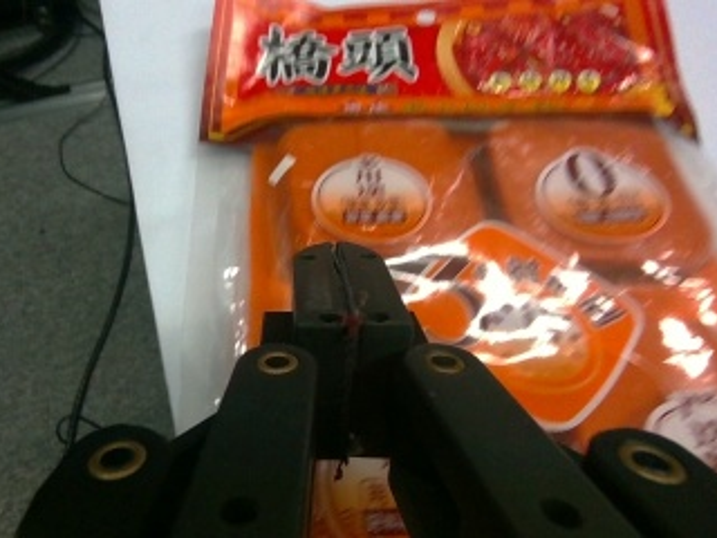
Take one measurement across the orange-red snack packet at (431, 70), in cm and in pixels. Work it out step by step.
True size: about 18.4 cm
Edge pixels: (209, 70), (675, 70)
Apparent size = 675 - 209 = 466 px
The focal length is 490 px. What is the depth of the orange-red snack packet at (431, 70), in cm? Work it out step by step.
Depth = focal length * true size / apparent size = 490 * 18.4 / 466 = 19.3 cm
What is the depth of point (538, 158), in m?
0.155
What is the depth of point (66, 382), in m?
0.854
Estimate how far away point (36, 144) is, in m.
1.166
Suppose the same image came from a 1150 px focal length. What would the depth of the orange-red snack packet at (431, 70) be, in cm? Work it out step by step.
Depth = focal length * true size / apparent size = 1150 * 18.4 / 466 = 45.4 cm
